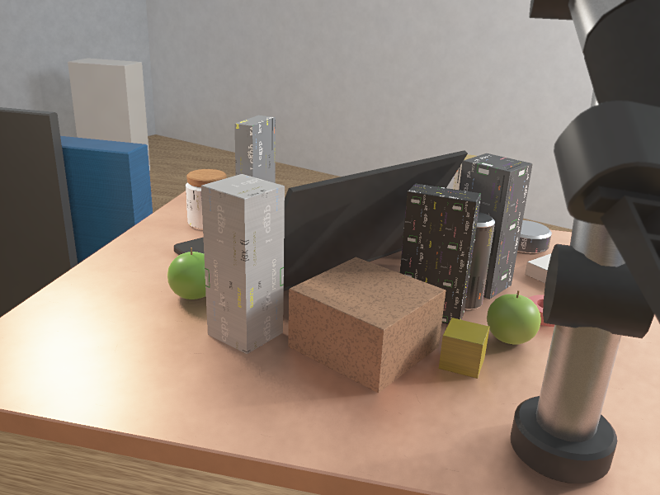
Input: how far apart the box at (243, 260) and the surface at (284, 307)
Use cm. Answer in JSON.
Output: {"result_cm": 17.9}
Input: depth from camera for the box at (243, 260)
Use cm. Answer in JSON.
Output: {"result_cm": 69.8}
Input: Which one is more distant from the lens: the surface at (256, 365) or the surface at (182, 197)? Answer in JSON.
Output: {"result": "surface at (182, 197)"}
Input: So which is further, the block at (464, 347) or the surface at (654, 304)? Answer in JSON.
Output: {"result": "block at (464, 347)"}
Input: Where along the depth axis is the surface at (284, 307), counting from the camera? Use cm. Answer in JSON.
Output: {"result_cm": 86.0}
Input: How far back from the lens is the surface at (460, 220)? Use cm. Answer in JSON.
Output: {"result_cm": 77.4}
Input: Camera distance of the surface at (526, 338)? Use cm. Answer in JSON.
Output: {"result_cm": 76.9}
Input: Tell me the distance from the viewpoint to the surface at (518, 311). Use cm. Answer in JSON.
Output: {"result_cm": 76.2}
